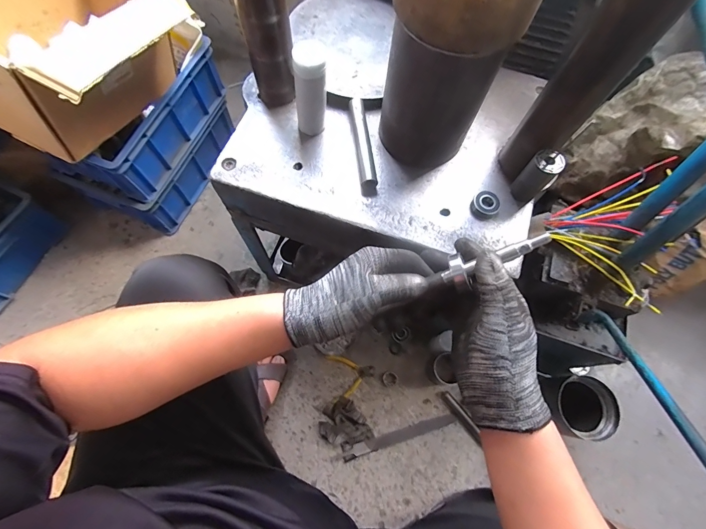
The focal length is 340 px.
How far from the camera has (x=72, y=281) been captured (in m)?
0.871

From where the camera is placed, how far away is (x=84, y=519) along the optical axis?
0.760 feet

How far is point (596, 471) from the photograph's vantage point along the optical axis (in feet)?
2.595

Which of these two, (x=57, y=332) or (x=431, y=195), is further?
(x=431, y=195)

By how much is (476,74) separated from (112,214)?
984 millimetres

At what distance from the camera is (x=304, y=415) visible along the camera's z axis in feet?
2.592

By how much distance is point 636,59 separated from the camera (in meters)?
0.338

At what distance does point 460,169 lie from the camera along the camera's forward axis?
0.517 meters

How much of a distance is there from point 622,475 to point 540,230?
66.2 cm

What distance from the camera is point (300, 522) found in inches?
12.53

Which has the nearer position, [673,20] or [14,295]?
[673,20]

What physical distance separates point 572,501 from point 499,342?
0.414ft

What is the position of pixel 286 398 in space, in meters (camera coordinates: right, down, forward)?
(-0.156, 0.313, 0.798)

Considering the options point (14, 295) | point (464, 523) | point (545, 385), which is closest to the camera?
point (464, 523)

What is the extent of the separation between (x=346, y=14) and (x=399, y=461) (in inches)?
35.36

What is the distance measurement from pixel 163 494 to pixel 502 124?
0.639 meters

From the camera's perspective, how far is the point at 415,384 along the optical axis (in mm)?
815

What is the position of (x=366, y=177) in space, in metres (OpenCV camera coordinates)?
(0.019, -0.122, 0.480)

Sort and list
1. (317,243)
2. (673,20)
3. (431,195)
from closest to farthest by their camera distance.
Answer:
(673,20)
(431,195)
(317,243)

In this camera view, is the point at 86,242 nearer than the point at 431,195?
No

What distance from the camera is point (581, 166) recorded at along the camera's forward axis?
0.594m

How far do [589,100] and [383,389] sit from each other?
672mm

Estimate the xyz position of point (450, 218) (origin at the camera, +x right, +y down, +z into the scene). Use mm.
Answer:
(140, -65, 489)
